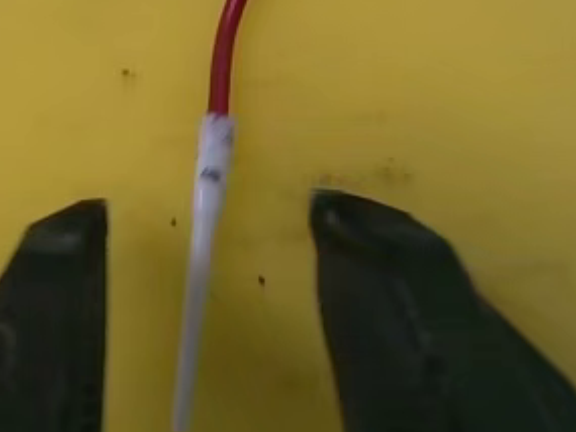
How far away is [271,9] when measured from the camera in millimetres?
119

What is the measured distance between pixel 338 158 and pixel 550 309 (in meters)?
0.034

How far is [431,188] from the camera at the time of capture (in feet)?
0.373

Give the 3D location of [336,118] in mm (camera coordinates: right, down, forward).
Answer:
(7, -14, 115)

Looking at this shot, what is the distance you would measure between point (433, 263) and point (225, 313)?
34 mm

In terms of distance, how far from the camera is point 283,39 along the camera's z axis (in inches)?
4.65

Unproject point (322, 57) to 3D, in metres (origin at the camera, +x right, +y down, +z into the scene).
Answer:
(0.005, -0.023, 0.117)

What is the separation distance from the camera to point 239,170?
0.113 metres

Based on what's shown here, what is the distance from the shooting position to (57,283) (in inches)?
3.04

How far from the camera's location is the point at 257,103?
116 mm

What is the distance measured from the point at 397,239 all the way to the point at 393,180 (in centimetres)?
2.9

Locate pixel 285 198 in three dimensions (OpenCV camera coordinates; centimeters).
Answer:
(-0.1, -0.3, 11.2)

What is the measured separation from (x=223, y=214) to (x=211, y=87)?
0.063 ft

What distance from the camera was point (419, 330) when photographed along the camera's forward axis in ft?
0.244

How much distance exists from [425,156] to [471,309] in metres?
0.041

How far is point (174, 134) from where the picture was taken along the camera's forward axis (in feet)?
0.375

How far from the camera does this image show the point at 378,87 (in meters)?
0.117
